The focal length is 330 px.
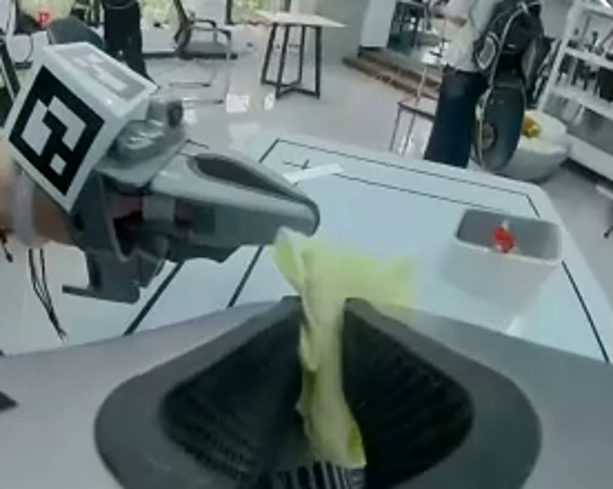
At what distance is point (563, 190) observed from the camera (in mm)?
2201

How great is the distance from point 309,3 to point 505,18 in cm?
336.1

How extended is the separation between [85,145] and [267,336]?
0.132 metres

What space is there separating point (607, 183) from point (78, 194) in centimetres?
356.6

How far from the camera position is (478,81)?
1.308 m

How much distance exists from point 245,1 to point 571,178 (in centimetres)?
432.8

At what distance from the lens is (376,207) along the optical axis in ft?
1.699

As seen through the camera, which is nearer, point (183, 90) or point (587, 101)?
point (587, 101)

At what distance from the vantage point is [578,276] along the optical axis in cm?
42.3

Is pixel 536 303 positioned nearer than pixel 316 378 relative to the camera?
No

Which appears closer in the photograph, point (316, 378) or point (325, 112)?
point (316, 378)

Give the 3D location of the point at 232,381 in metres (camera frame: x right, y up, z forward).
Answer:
(-0.020, -0.038, 0.095)

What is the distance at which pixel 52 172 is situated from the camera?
0.510 feet

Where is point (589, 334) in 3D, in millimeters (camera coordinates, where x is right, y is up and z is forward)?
(342, -136, 355)

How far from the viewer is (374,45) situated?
4332mm

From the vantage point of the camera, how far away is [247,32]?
12.061ft

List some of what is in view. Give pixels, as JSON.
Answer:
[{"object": "cloth", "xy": [323, 276]}]

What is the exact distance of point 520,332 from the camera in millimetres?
362
